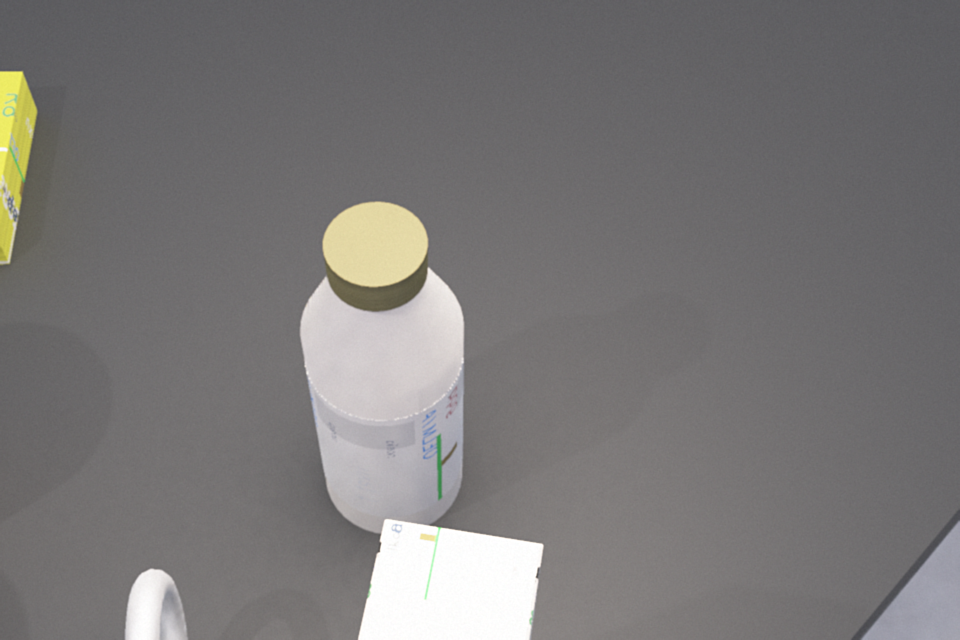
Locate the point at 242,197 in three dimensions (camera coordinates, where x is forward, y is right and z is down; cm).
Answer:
(58.4, -10.1, -5.2)

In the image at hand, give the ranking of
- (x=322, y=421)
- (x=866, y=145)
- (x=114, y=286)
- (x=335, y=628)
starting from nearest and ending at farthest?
1. (x=322, y=421)
2. (x=335, y=628)
3. (x=114, y=286)
4. (x=866, y=145)

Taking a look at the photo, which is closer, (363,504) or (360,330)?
(360,330)

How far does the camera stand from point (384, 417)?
42.6 cm

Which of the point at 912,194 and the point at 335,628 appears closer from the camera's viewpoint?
the point at 335,628

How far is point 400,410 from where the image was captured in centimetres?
42.4

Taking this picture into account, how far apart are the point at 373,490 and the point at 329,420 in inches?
1.60

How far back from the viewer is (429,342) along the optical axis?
0.413m

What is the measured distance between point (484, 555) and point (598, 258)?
25.7cm

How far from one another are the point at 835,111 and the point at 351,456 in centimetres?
29.4

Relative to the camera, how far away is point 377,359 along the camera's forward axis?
40.8 cm

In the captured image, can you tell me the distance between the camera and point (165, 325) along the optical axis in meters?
0.548

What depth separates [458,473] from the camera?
497 millimetres

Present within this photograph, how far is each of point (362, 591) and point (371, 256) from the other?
151 mm

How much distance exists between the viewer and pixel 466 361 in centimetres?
54.1

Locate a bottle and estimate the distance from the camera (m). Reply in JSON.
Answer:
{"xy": [385, 371], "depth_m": 0.411}

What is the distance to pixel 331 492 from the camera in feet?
1.640

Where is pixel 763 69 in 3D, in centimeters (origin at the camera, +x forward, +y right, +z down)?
(62.9, 13.0, -11.5)
